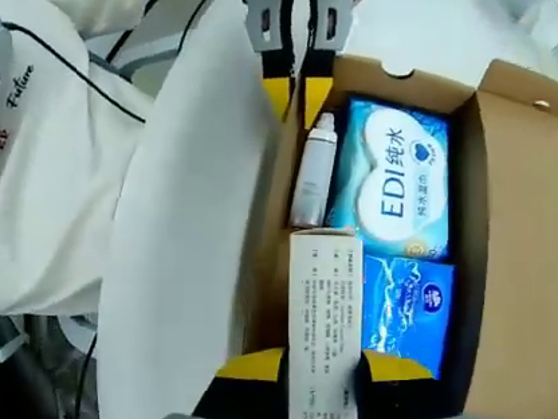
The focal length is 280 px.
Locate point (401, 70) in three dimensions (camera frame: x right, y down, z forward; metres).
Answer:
(0.153, -0.184, 0.310)

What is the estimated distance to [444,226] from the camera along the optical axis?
7.86 inches

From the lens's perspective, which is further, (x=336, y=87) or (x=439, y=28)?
(x=439, y=28)

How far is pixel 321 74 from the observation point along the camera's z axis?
195 mm

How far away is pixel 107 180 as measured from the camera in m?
0.276

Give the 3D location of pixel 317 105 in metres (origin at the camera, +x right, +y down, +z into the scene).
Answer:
(0.029, -0.082, 0.211)

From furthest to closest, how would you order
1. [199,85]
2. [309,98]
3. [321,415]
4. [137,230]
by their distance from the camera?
[199,85] → [137,230] → [309,98] → [321,415]

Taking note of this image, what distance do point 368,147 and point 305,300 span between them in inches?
6.03

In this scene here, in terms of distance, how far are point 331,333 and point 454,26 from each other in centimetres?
51.8

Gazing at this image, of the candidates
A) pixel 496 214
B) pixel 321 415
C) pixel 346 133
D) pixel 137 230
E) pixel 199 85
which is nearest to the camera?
pixel 321 415

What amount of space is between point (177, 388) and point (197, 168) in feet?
0.749

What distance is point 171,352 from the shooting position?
0.239 m

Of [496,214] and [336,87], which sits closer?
[496,214]

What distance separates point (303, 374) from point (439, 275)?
0.146 metres

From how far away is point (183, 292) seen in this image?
0.255 metres

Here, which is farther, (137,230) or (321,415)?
(137,230)

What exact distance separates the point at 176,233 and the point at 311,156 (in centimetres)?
15.2

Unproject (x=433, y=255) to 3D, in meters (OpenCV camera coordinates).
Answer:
(0.122, 0.036, 0.198)

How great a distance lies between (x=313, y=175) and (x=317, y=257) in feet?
0.481

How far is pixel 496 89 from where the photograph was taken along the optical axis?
0.178m

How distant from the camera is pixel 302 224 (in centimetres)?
23.1

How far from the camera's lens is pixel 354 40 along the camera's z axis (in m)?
0.329

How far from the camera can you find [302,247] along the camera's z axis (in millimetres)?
104
